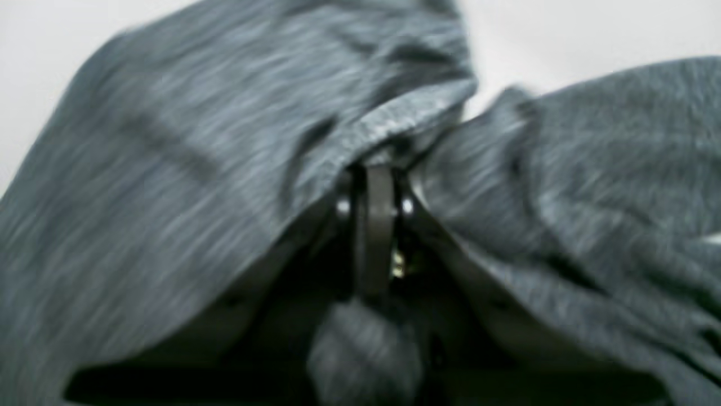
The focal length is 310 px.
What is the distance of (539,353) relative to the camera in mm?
51

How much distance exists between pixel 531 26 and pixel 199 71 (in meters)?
0.15

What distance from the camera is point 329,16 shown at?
0.460ft

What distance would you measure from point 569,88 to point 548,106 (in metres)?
0.01

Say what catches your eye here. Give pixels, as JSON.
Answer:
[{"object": "t-shirt", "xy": [169, 198]}]

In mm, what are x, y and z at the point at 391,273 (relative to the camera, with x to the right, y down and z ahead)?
(8, 22, 99)

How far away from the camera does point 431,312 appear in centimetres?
7.7

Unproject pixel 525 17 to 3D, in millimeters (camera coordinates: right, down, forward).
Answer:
(77, -92, 148)

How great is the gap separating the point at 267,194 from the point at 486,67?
0.11 metres

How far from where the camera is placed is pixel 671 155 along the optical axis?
0.14m

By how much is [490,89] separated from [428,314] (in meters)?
0.11

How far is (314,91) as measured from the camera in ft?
0.44

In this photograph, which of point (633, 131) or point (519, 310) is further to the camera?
point (633, 131)

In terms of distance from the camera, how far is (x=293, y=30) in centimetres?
13.8

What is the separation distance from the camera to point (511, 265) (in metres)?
0.13

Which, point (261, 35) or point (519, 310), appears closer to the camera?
point (519, 310)

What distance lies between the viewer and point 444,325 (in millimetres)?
70
